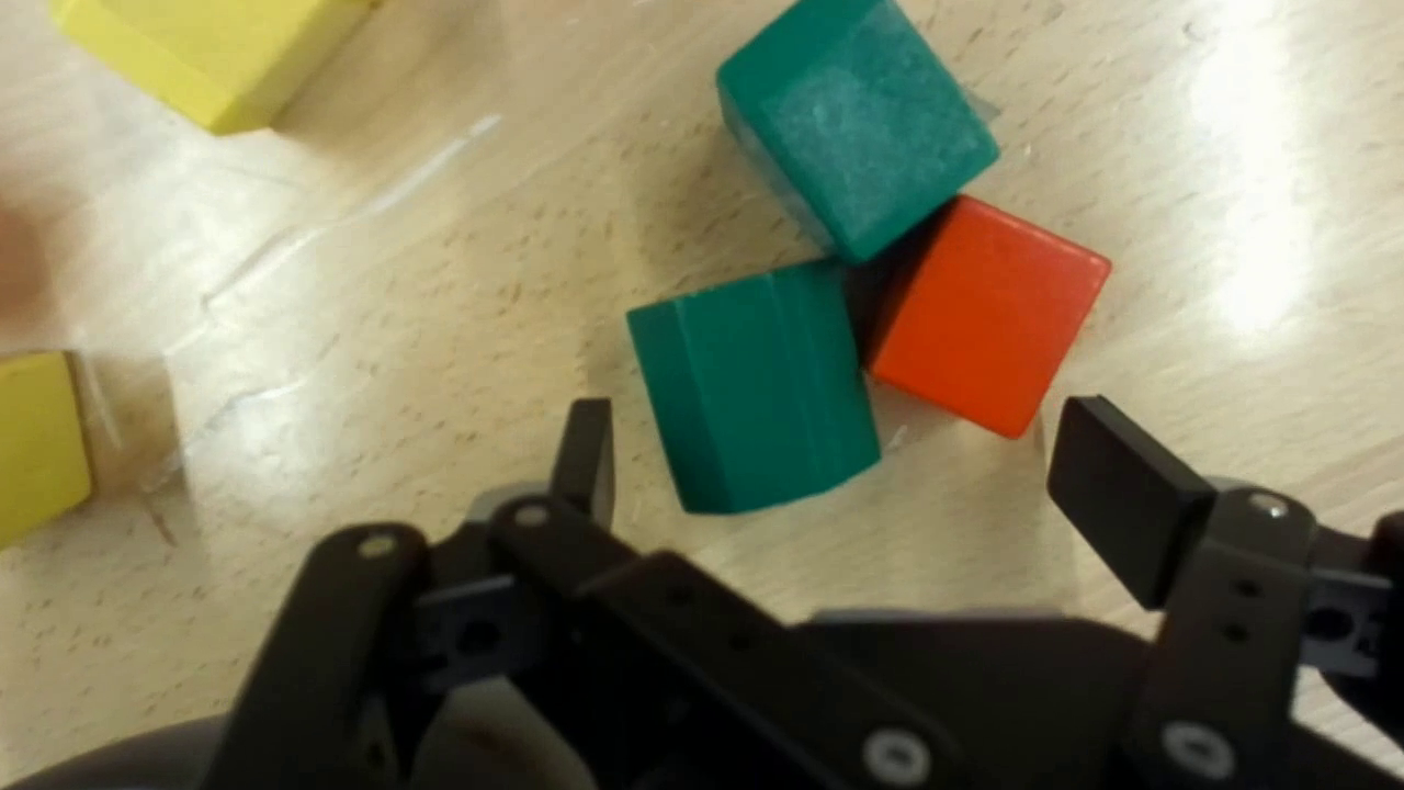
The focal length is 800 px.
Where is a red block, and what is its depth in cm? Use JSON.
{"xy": [993, 313], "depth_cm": 14.7}
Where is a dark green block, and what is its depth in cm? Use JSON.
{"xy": [757, 390], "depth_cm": 14.9}
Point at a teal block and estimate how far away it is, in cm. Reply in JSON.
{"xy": [861, 121], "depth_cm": 13.3}
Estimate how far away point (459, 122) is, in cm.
17.9
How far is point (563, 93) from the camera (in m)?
0.177
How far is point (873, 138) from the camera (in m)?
0.133
